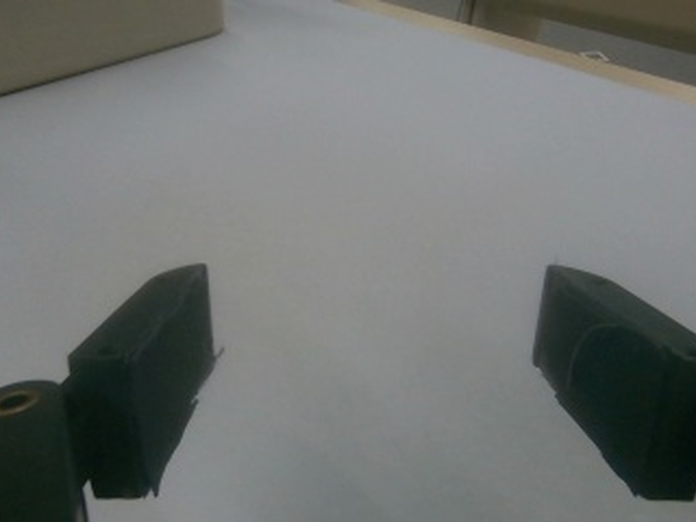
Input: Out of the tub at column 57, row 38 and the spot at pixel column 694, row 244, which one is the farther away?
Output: The tub at column 57, row 38.
